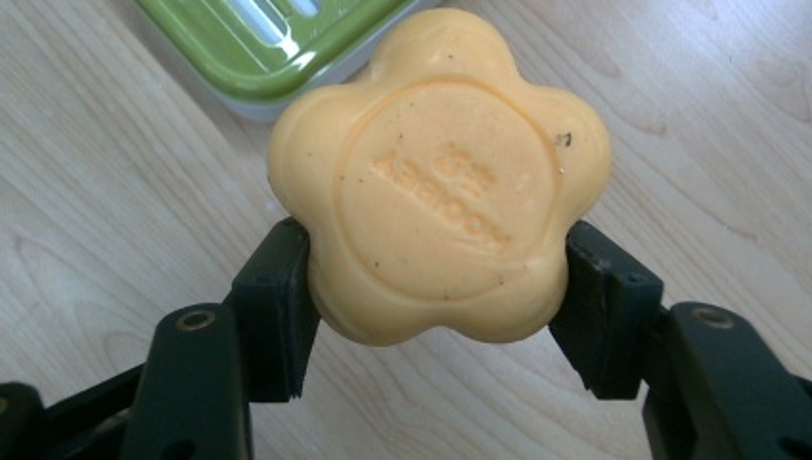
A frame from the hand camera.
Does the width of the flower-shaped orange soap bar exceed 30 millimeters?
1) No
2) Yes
2

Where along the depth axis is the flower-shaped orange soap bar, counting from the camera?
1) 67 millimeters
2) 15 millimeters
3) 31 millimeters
1

